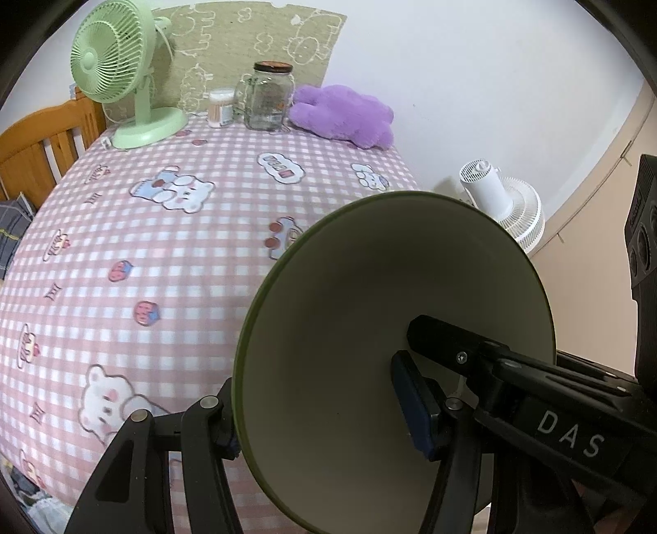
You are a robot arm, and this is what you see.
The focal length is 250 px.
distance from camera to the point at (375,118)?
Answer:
42.7 cm
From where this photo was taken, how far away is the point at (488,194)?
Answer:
49.6 cm
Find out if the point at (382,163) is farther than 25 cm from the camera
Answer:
Yes
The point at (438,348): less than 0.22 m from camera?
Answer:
Yes
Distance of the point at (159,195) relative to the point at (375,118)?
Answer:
42.1 cm
